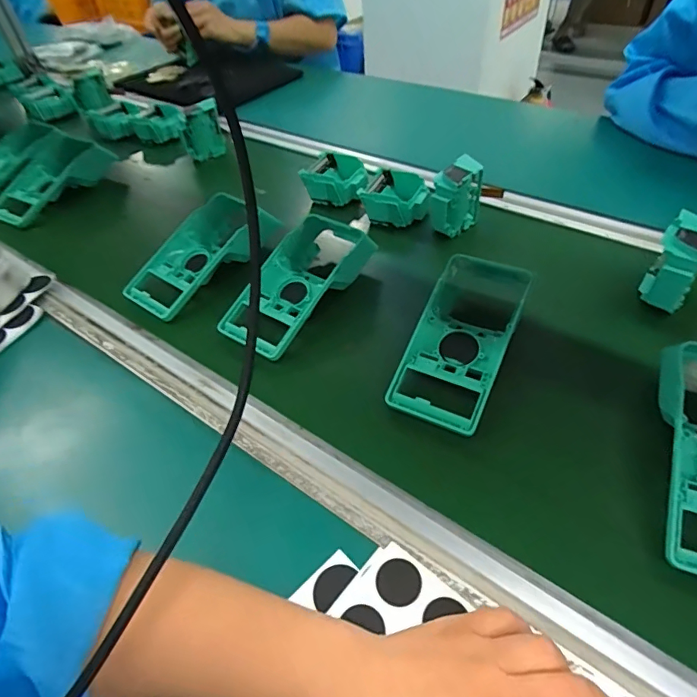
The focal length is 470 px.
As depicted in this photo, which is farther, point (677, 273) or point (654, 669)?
point (677, 273)

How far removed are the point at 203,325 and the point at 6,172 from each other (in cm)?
51.2

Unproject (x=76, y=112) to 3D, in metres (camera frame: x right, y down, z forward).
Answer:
(-0.549, -0.476, 0.953)

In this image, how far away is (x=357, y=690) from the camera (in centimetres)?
23.0

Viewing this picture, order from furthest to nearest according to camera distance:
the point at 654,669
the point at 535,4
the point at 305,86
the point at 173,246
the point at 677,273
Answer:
the point at 535,4, the point at 305,86, the point at 173,246, the point at 677,273, the point at 654,669

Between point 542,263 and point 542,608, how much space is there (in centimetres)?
42.9

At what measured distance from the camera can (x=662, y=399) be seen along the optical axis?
0.383 metres

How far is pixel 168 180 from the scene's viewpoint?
29.72 inches

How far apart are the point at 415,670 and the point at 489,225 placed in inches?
20.02

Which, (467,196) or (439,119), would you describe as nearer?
(467,196)

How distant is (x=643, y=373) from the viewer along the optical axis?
403 millimetres

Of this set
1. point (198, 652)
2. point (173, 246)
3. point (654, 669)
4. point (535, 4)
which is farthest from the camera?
point (535, 4)

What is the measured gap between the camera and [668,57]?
0.682 meters

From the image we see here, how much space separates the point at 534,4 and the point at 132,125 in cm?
132.0

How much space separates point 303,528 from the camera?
1.135ft

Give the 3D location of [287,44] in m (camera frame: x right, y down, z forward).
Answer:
(-0.130, -0.652, 1.012)

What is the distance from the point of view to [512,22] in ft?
4.600

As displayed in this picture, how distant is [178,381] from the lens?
0.453 meters

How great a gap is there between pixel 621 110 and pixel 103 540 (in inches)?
34.87

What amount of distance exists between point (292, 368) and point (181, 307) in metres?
0.156

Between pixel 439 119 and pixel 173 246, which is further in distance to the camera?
pixel 439 119

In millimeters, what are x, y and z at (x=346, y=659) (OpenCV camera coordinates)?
(-1, 157, 239)

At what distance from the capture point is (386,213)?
0.612 metres
